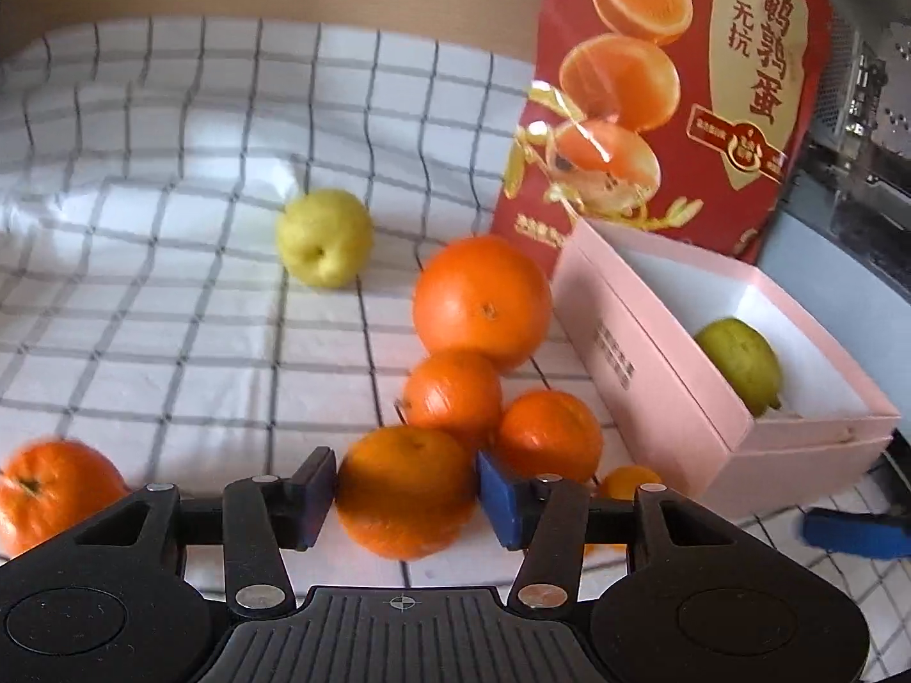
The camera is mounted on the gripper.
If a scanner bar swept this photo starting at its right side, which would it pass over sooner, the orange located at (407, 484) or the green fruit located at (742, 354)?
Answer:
The green fruit.
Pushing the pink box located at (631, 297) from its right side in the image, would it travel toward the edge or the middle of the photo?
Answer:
The middle.
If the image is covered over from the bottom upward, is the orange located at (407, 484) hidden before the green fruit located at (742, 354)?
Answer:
Yes.
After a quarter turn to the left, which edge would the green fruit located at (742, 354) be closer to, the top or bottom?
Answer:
Top.
